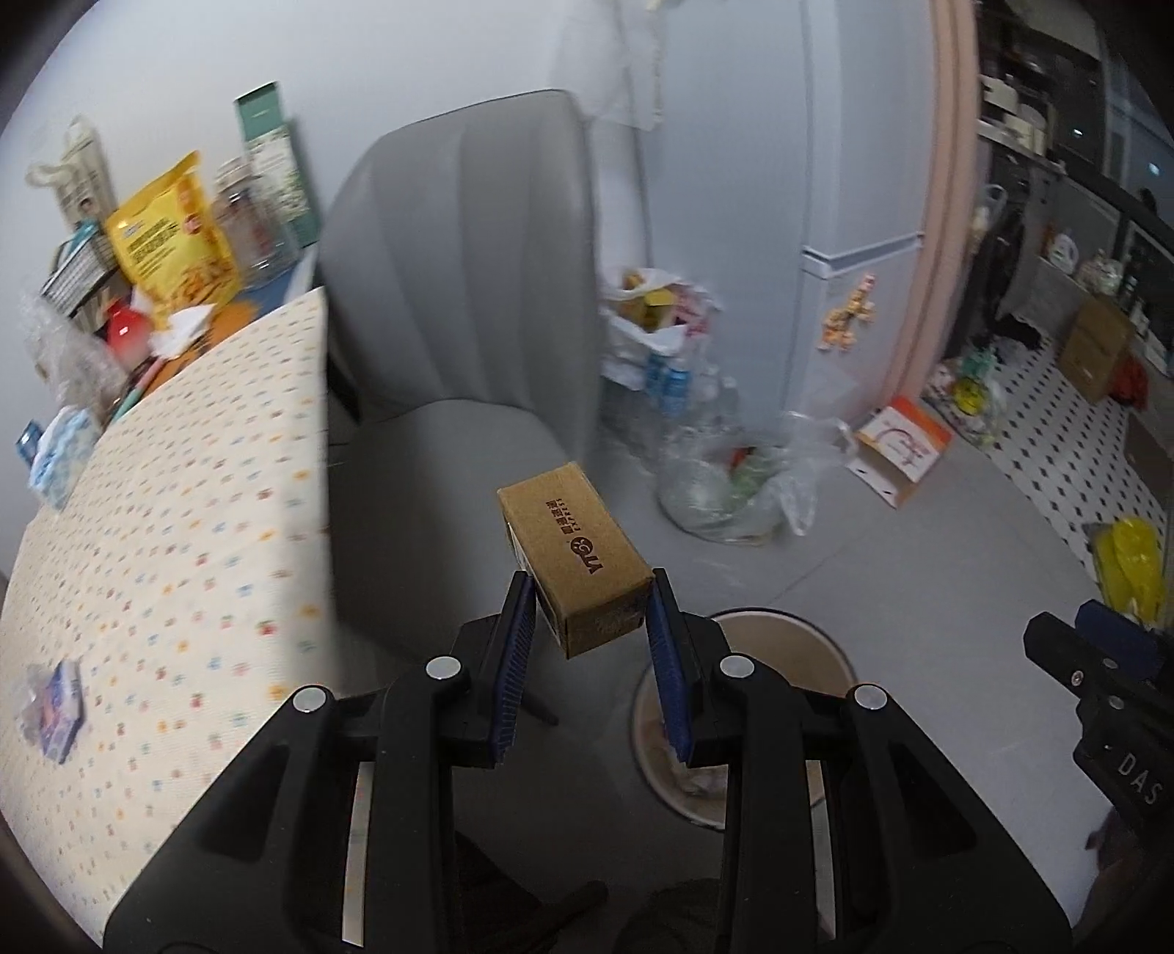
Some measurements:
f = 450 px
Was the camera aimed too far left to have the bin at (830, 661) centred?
yes
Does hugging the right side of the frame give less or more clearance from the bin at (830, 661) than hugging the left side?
less
